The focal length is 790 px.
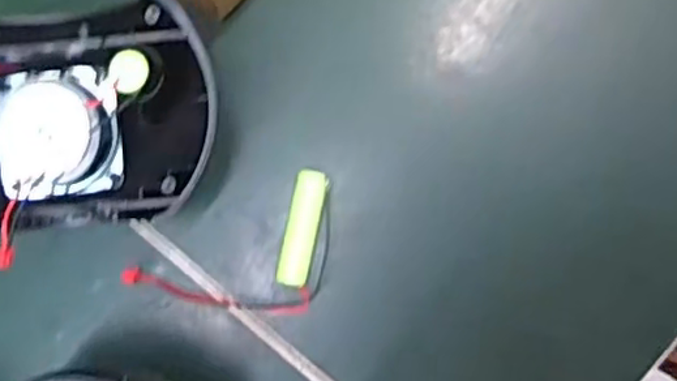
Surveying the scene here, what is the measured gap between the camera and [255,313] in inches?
13.88

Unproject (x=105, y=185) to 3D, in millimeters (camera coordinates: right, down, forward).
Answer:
(-102, -2, 335)

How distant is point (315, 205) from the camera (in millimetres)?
345

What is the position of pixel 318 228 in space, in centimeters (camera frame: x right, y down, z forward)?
(-1.0, 1.7, 35.1)

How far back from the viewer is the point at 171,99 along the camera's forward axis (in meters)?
0.340

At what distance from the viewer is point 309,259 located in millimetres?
349

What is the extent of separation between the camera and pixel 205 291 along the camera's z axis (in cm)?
35.4

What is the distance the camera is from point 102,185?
1.096 ft

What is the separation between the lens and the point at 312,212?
345mm

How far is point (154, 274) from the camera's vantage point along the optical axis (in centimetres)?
35.4

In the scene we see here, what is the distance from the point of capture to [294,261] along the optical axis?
1.125 feet
